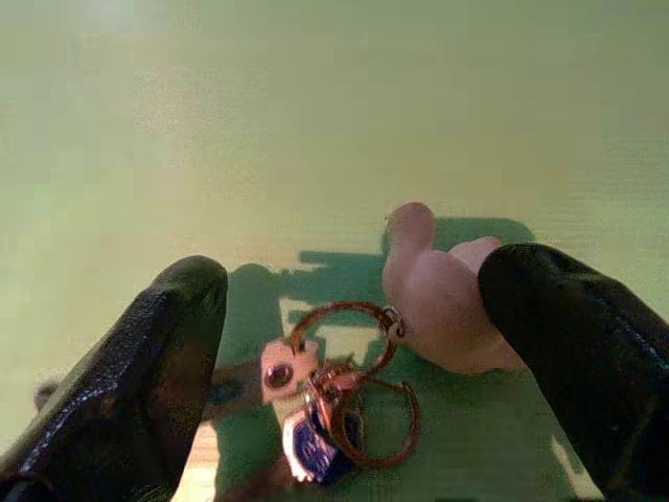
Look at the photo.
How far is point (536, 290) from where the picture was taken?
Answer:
8 cm
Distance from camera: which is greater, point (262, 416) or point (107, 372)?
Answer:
Point (262, 416)
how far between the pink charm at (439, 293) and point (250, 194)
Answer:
6 cm
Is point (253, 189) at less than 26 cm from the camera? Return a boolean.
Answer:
True
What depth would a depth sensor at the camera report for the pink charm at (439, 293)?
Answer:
10 cm
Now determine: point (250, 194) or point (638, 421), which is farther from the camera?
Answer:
Point (250, 194)
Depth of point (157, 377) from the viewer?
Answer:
6 cm
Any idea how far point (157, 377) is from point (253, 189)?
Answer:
8 cm
